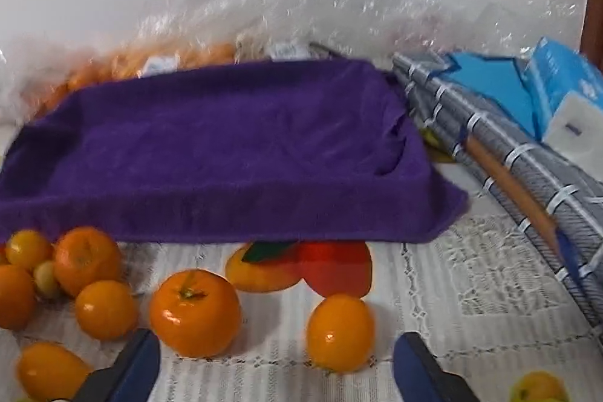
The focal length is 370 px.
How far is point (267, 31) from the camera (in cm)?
39.7
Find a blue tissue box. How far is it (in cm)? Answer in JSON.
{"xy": [577, 100], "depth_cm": 19.5}
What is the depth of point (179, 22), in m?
0.425
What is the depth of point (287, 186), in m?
0.205
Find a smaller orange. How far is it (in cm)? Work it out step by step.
Location: (340, 332)
Opposite edges: (340, 294), (340, 373)
Apparent size = 373 - 294 = 79 px
Real size ≈ 3.5 cm
Distance from the camera = focal length · real size / apparent size = 370 · 3.5 / 79 = 16.4 cm
